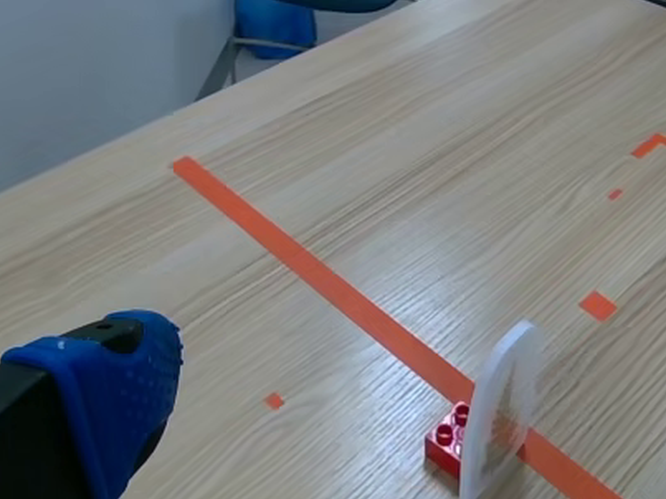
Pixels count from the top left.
Query: Compute the depth of the point at (642, 205) in camera coordinates. Roughly is fine.
Result: 48 cm.
Query: Distance of the point at (422, 106) from the lens? Roughly is fine.
Result: 59 cm.
Query: Is the point at (71, 356) at a shallower depth than the point at (260, 324)? Write 1 for yes and 0 for no.
Result: 1
Query: Depth reading at the point at (38, 28)? Roughly is fine.
Result: 125 cm.
Query: Could you figure out which of the point at (161, 288) and the point at (397, 494) is farther away?
Result: The point at (161, 288).
